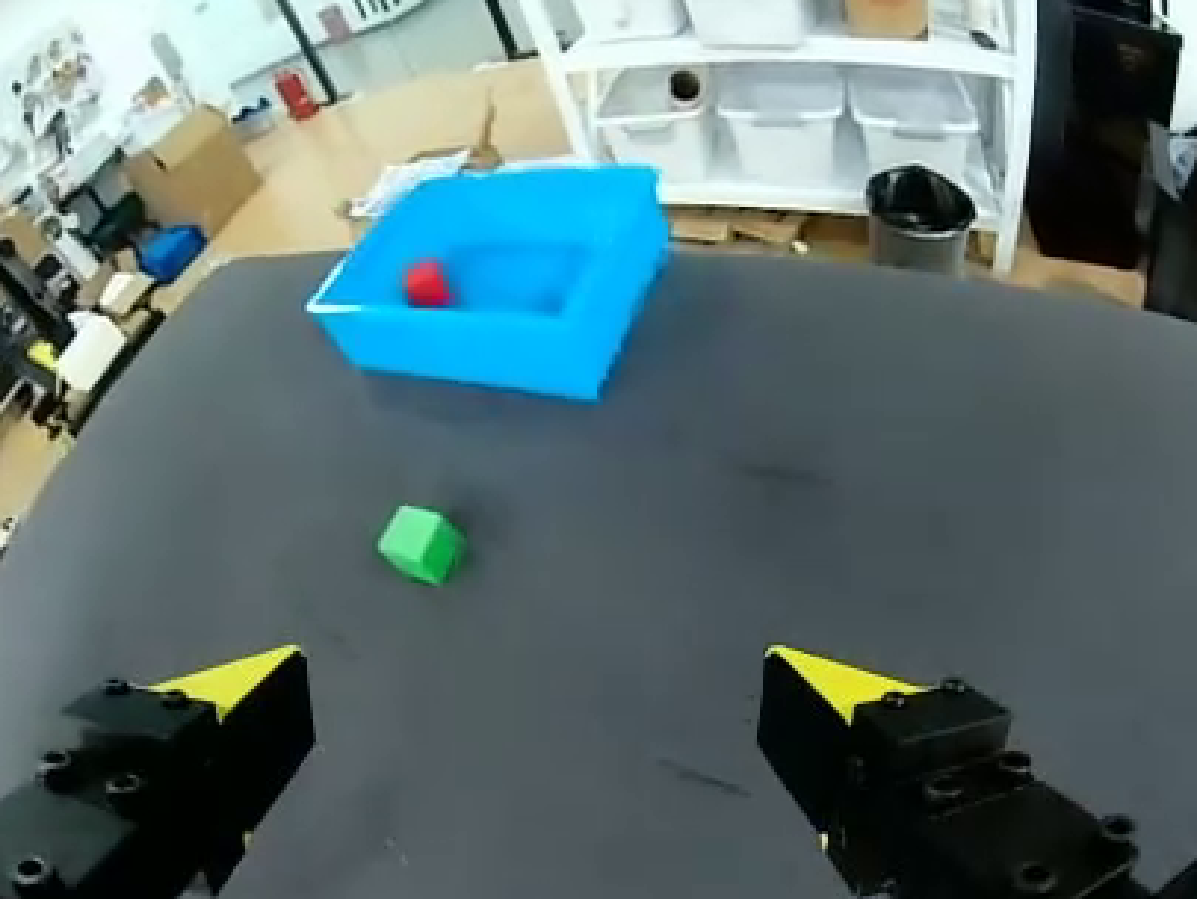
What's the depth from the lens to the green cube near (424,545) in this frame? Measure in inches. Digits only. 12.8
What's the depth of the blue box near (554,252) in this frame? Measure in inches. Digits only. 19.4
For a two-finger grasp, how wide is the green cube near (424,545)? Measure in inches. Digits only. 1.7
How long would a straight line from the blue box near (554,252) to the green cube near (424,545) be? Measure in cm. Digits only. 27.6
